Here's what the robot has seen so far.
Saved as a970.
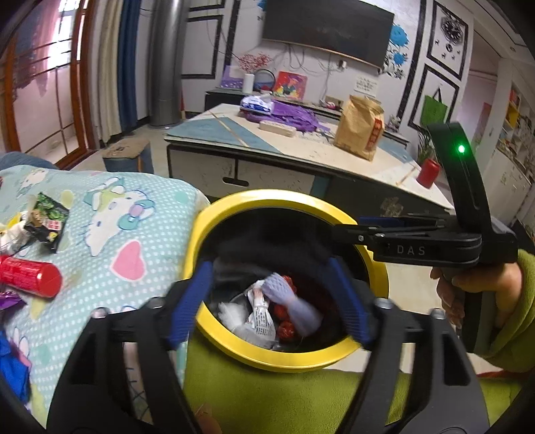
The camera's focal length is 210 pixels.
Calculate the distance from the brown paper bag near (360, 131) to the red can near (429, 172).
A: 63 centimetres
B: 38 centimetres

B

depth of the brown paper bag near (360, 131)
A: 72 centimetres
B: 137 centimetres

A

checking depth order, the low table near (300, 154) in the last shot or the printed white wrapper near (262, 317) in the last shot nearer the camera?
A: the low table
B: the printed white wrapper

B

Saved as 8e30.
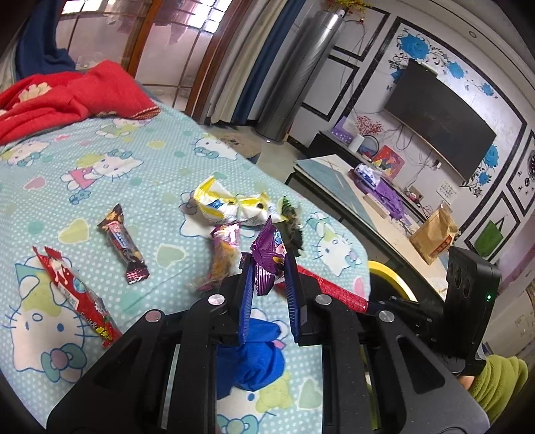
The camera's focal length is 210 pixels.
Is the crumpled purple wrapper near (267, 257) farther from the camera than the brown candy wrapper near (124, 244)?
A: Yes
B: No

B

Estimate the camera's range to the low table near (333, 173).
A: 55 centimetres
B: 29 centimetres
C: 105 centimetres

C

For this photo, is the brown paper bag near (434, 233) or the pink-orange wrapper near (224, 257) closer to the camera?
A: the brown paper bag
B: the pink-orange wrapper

B

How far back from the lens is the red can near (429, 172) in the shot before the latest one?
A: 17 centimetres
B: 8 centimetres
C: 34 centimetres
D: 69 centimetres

D

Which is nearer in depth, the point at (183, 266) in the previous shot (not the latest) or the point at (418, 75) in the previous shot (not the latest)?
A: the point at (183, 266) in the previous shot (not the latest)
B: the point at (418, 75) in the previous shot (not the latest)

A

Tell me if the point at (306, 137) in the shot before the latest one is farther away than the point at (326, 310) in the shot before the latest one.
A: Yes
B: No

A

